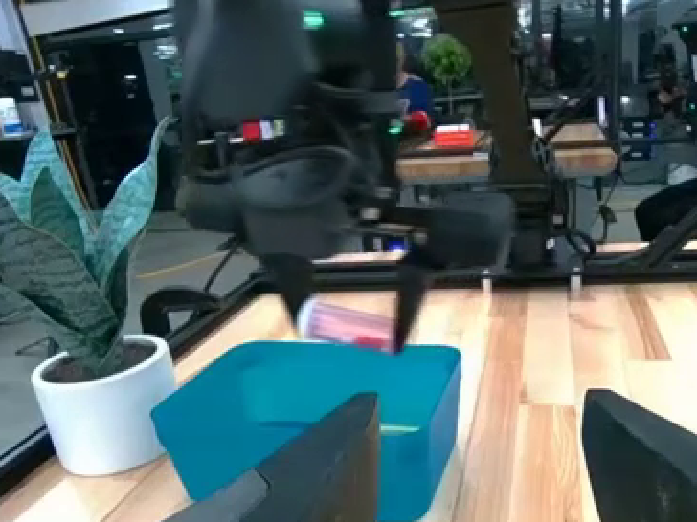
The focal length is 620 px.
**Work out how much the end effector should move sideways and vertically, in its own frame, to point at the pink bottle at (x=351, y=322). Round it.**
6 centimetres left and 9 centimetres down

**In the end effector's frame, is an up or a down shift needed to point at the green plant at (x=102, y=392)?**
down

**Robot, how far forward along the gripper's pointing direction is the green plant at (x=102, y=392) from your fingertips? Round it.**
about 29 centimetres

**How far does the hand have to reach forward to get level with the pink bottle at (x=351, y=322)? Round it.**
about 28 centimetres

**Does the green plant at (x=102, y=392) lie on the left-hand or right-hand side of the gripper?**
left

